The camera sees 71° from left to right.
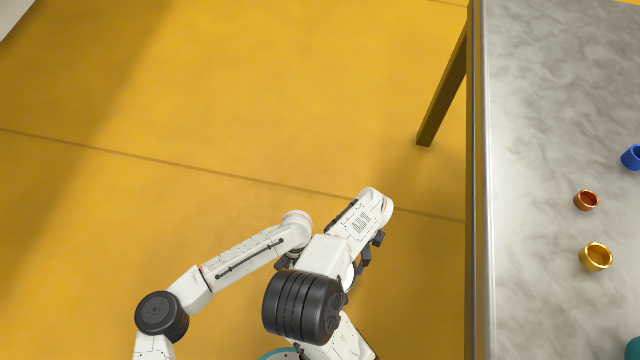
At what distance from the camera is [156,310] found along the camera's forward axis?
3.351 ft

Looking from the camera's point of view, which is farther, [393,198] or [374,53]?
[374,53]

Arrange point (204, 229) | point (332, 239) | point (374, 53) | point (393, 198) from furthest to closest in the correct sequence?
point (374, 53) > point (393, 198) > point (204, 229) > point (332, 239)

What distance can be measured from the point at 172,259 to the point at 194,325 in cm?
27.9

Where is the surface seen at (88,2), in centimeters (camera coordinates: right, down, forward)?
(-128.9, -98.9, 248.1)

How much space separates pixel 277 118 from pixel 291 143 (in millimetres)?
163

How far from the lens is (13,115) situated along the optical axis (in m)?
2.046

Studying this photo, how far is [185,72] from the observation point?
89.33 inches

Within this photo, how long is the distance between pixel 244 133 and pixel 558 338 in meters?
1.576

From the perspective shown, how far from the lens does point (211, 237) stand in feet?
5.950

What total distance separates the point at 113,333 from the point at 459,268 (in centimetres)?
134.6

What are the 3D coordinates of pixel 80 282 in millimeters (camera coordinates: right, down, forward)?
(-901, 386, 1676)

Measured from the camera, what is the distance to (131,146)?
2010 mm

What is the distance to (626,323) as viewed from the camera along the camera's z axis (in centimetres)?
88.3

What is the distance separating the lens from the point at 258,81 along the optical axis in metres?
2.278

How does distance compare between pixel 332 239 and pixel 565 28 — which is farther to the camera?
pixel 565 28

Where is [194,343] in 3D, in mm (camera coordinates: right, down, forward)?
(-450, 586, 1597)

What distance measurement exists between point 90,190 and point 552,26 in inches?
71.94

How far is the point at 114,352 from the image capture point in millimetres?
1560

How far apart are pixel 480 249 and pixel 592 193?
0.300m

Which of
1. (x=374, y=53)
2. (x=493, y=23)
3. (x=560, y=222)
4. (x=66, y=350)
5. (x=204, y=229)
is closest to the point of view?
(x=560, y=222)

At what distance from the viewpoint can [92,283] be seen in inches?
66.06

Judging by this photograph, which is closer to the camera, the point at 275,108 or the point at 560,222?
the point at 560,222
